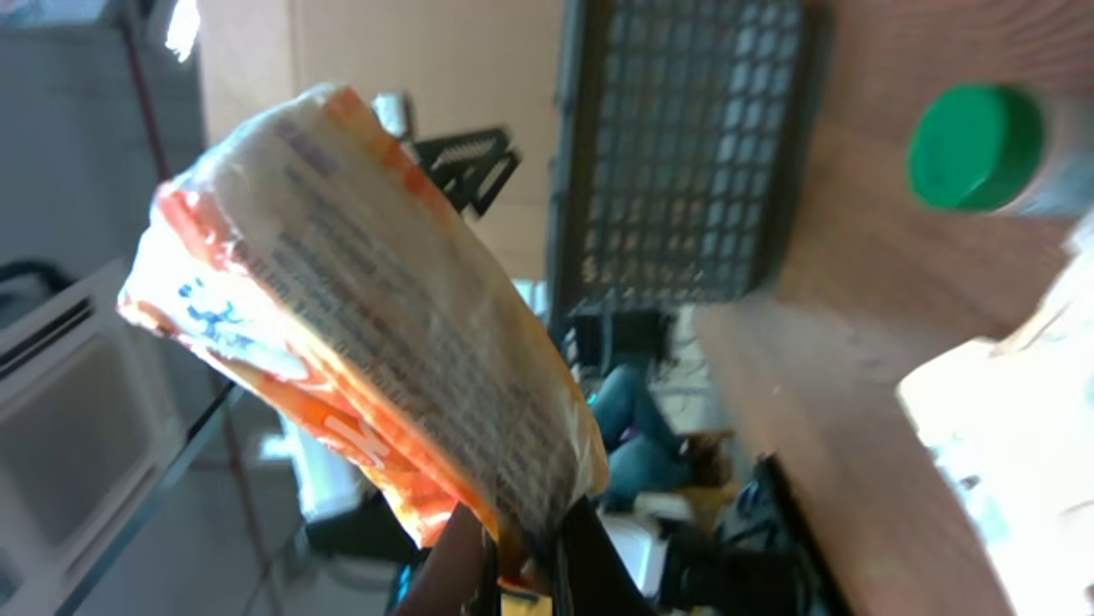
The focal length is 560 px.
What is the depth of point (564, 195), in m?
0.597
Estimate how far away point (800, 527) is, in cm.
56.6
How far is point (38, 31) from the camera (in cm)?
267.7
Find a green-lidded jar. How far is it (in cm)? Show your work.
Position in the image: (1000, 154)
Opposite edges: (999, 212), (1005, 86)
Span in the image = sqrt((1005 - 999)^2 + (212 - 86)^2) = 126 px
Physical span: about 6.1 cm
Depth = focal length * physical span / span in the image = 560 * 6.1 / 126 = 27.1 cm
